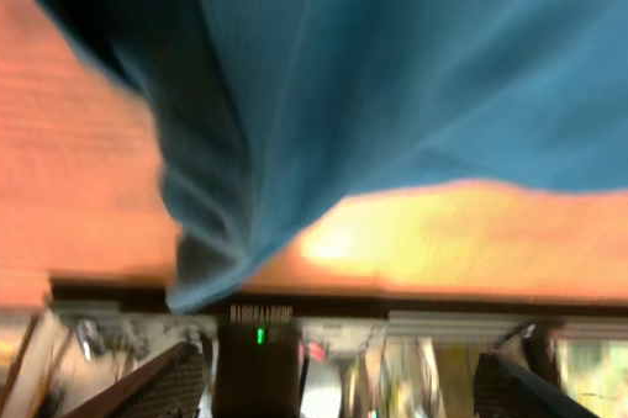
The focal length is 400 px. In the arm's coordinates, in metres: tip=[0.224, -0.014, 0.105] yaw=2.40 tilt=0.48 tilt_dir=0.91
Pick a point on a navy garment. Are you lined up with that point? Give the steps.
Navy garment: pixel (325, 99)
Going straight down, the gripper lands at: (330, 93)
Error right in the picture ≈ -0.002 m
Error up in the picture ≈ -0.002 m
Picture right, in the arm's axes = (cos(yaw), sin(yaw)) = (cos(2.40), sin(2.40)) = (-0.737, 0.675)
Picture up, in the arm's axes = (-sin(yaw), cos(yaw)) = (-0.675, -0.737)
Move = error right × picture right + error up × picture up = -0.002 × (-0.737, 0.675) + (-0.002) × (-0.675, -0.737) = (0.003, 0.000) m
Goal = tip + move = (0.224, -0.014) + (0.003, 0.000) = (0.227, -0.014) m
Distance to move = √(0.003² + 0.000²) = 0.003 m
Lined up (within 0.02 m)? 0.003 < 0.02, so yes
